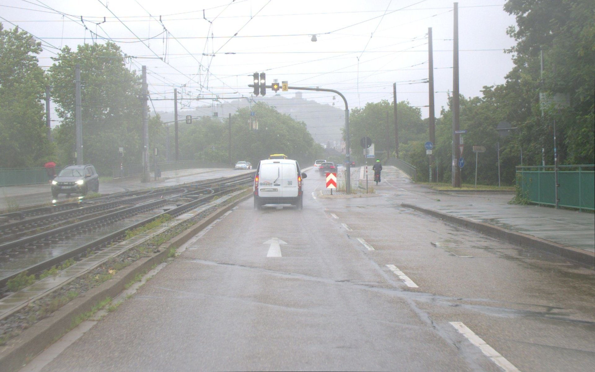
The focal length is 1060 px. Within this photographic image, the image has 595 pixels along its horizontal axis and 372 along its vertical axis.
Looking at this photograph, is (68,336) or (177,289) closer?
(68,336)

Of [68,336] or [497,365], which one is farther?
[68,336]

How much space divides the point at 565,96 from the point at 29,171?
177 ft

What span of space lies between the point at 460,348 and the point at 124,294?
15.9 ft

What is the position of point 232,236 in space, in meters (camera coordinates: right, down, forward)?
(-1.35, 1.15, 22.81)

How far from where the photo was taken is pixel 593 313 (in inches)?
441

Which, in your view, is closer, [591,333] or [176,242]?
[591,333]

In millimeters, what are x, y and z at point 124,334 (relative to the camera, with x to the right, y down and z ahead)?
(-1553, 1372, 9628)

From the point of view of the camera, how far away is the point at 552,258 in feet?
58.5

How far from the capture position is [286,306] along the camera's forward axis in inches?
460

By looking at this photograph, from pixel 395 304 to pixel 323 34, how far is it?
4356 centimetres

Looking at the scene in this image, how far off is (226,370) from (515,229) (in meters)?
15.6

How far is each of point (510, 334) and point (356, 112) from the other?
4456 cm

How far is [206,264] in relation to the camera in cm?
1661

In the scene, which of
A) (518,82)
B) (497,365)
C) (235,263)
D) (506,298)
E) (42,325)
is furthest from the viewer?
(518,82)

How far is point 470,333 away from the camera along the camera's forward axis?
31.9 feet

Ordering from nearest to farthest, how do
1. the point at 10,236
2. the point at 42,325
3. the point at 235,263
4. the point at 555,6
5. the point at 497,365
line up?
the point at 497,365 → the point at 42,325 → the point at 235,263 → the point at 10,236 → the point at 555,6

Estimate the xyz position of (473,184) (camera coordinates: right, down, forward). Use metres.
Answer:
(12.24, 0.15, 73.03)

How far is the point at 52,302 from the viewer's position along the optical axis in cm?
1072

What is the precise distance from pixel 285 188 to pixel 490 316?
26.1m

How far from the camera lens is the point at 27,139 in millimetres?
78456

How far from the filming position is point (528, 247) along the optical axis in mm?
19891

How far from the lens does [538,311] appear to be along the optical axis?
37.3 ft
